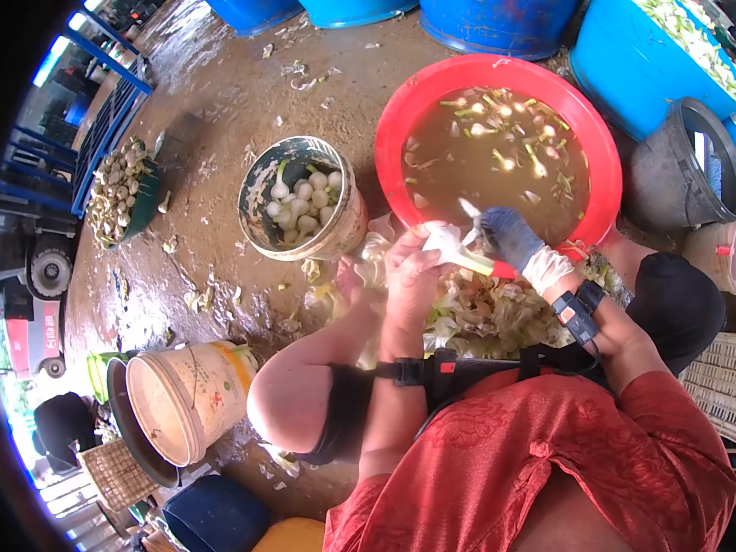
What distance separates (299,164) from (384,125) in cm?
22.6

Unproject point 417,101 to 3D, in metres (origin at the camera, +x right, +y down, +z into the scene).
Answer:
(0.103, -0.433, 0.592)

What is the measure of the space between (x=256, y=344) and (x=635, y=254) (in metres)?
0.997

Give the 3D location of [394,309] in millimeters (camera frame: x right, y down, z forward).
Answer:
(31, 39, 330)

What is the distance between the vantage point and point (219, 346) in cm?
71.3

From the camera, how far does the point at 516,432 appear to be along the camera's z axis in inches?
7.90

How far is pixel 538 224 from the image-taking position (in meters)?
0.559

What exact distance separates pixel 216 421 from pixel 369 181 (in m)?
0.739

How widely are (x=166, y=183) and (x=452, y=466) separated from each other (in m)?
1.275

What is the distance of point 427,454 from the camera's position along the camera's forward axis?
0.753 ft

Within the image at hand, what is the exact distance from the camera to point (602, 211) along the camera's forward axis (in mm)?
454

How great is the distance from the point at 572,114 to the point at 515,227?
1.645 feet

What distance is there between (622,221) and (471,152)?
18.62 inches

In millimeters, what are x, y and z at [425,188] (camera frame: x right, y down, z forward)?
(128, -204, 621)

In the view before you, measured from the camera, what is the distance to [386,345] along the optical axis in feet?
1.105

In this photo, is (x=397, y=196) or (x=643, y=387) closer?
(x=643, y=387)

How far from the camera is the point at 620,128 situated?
529mm

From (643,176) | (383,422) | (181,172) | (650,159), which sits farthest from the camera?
(181,172)

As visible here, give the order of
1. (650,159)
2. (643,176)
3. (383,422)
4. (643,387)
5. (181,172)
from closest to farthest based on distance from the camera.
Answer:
1. (643,387)
2. (383,422)
3. (650,159)
4. (643,176)
5. (181,172)

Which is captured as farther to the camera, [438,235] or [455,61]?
[455,61]

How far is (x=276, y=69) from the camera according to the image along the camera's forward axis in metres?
0.870

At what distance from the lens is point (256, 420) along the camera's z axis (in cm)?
30.4

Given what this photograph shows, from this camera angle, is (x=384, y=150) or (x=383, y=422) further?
(x=384, y=150)
